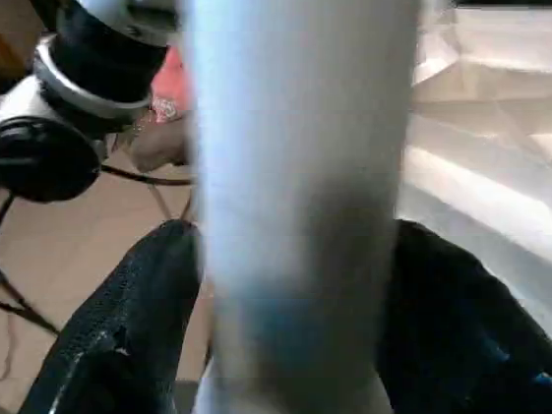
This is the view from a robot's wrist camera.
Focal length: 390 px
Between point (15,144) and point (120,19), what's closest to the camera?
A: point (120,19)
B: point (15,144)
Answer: A
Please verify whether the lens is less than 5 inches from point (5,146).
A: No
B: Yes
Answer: A
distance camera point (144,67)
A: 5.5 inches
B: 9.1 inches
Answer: B
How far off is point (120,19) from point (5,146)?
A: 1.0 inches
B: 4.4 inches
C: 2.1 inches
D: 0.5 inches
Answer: B
